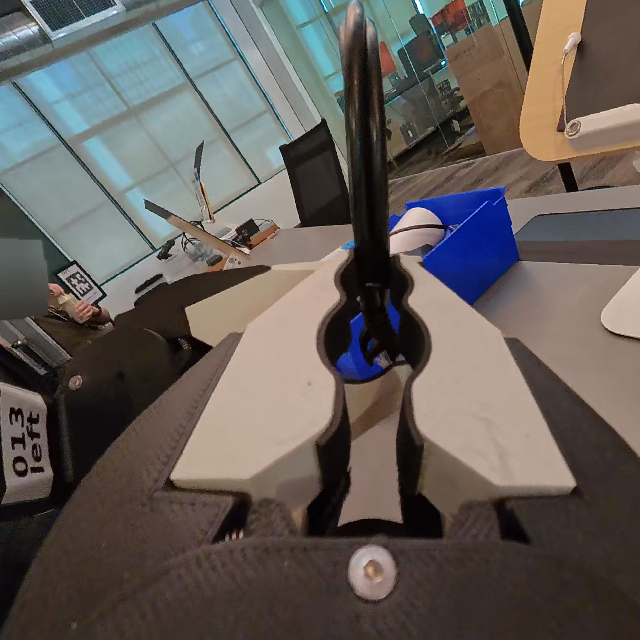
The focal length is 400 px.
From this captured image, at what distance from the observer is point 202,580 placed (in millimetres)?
53

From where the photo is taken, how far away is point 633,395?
0.900 ft

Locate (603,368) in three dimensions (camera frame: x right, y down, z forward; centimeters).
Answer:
(24.1, 3.9, 30.7)

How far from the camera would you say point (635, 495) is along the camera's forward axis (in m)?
0.058

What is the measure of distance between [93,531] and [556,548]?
0.215 feet

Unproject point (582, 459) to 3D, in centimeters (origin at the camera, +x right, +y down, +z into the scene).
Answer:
(4.5, 2.3, 6.3)

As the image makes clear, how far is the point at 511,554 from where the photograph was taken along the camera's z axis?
0.165 ft

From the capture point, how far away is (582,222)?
49.3 cm

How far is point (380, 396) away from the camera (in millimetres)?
153

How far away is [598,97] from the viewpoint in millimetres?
267

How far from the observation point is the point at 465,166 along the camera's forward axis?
3.601 metres

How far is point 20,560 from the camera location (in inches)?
10.69

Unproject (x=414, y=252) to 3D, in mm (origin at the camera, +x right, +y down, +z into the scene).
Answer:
(145, -101, 559)
